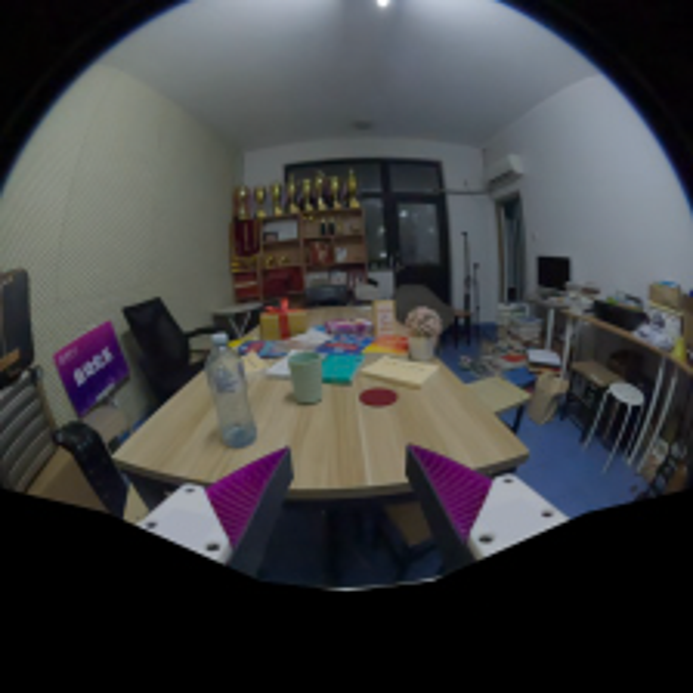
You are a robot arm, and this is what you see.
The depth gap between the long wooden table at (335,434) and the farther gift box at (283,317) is 25.5in.
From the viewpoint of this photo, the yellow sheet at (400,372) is 29.6in away.
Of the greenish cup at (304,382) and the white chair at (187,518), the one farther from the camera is the greenish cup.
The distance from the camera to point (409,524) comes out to 23.7in.
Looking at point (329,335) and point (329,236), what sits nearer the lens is point (329,335).
